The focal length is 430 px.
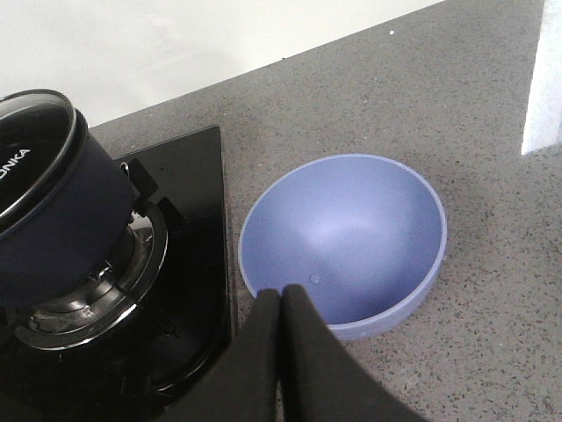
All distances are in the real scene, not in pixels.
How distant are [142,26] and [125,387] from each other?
427 millimetres

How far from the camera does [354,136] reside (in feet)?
1.543

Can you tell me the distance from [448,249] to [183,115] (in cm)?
39.4

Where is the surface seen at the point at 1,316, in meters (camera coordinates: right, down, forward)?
(-0.291, 0.118, 0.446)

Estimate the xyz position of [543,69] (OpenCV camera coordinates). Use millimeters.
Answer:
(271, -138, 453)

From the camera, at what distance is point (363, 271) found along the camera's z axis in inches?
14.20

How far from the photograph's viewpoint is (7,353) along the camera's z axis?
0.415 meters

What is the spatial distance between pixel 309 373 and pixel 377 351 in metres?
0.267

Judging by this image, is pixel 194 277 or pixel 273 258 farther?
pixel 194 277

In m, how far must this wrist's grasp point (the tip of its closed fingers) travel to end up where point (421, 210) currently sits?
0.227

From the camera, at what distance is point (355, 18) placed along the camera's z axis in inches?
23.61

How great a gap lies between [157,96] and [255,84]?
0.150 m

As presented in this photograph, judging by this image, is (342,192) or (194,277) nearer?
(342,192)

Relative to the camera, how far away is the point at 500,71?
1.540 ft

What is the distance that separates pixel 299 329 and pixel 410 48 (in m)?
0.523

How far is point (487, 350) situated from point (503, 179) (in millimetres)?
156

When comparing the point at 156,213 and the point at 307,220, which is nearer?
the point at 307,220

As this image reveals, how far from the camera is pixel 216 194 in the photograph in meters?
0.470

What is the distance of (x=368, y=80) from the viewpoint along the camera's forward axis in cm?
52.5

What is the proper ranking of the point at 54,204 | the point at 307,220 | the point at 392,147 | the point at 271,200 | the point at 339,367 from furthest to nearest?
the point at 392,147, the point at 307,220, the point at 271,200, the point at 54,204, the point at 339,367

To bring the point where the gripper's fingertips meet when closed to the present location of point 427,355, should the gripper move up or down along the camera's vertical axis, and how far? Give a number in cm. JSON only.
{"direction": "down", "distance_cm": 7.8}

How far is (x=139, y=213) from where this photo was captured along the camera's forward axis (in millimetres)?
474

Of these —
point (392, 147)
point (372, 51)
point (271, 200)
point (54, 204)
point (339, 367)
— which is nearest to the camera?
point (339, 367)

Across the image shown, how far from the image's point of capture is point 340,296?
13.89 inches

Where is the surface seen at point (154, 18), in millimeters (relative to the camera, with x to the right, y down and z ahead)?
(-164, -232, 549)

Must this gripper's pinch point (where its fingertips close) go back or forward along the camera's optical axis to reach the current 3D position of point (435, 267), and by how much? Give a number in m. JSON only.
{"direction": "forward", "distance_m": 0.150}

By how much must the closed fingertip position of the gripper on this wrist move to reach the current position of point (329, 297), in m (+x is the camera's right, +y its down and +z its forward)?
(0.037, 0.047, 0.237)
